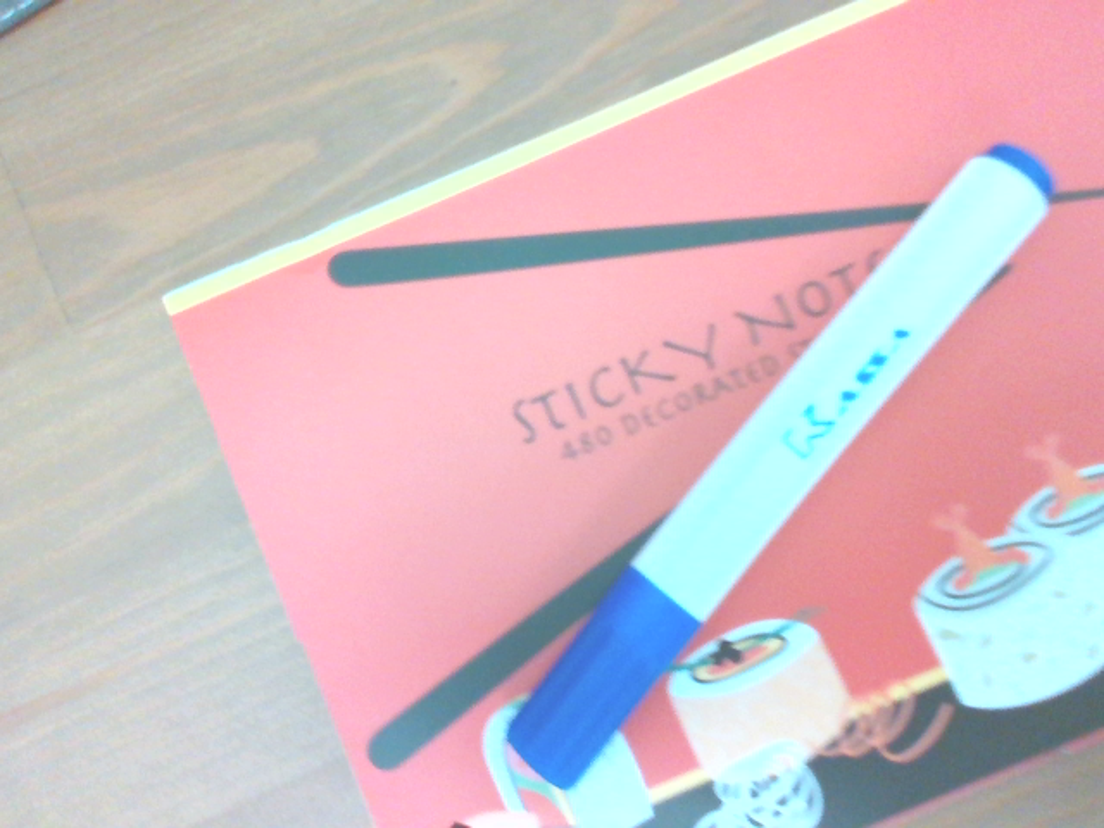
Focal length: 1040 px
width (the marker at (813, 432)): 1.5 centimetres
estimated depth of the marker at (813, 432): 17.2 centimetres
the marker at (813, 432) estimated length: 13.1 centimetres
